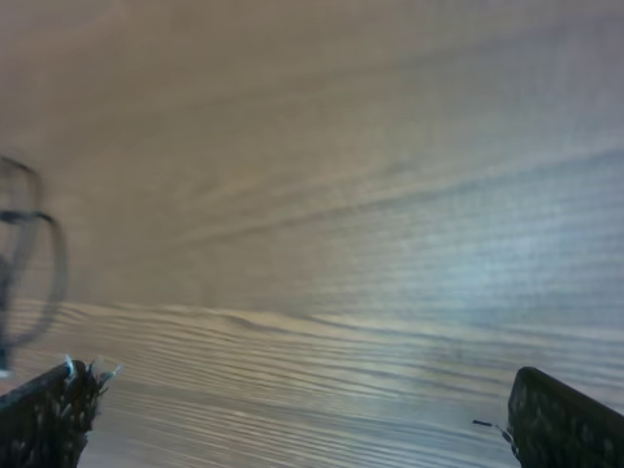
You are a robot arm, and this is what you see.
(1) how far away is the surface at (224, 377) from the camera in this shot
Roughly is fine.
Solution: 36 centimeters
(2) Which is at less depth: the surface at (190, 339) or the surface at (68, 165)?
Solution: The surface at (190, 339)
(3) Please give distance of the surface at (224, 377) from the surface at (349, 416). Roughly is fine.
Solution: 11 centimeters
